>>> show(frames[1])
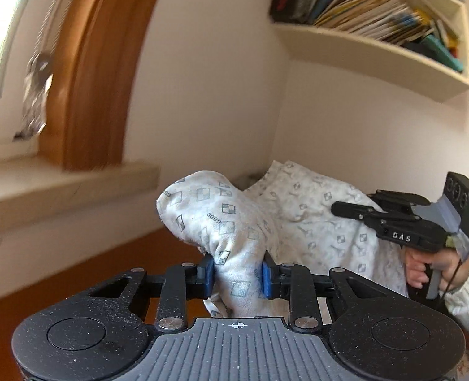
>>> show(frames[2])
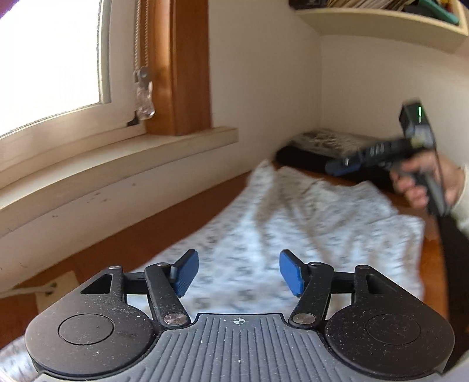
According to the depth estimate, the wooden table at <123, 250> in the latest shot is ten inches from the camera.
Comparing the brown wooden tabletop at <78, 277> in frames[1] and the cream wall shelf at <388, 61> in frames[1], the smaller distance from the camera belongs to the brown wooden tabletop.
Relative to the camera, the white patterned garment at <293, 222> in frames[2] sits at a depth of eleven inches.
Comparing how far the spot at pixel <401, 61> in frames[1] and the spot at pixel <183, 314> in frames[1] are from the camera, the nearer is the spot at pixel <183, 314> in frames[1].
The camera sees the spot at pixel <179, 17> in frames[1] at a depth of nine inches.
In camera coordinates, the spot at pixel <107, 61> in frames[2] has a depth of eleven inches.
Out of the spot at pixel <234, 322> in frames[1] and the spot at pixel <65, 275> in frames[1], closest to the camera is the spot at pixel <234, 322> in frames[1].
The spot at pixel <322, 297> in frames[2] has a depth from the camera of three inches.
